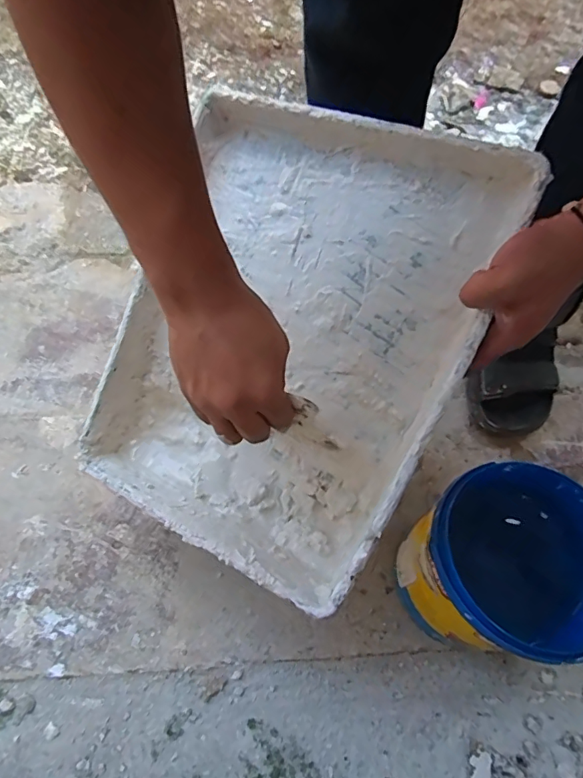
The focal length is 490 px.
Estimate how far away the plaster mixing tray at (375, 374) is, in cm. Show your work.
Opposite edges: (383, 121), (206, 552)
Physical size ≈ 38.6 cm
Apparent size = √((383 - 206)² + (552 - 121)²) = 466 px
Depth = focal length × physical size / apparent size = 490 × 38.6 / 466 = 40.6 cm
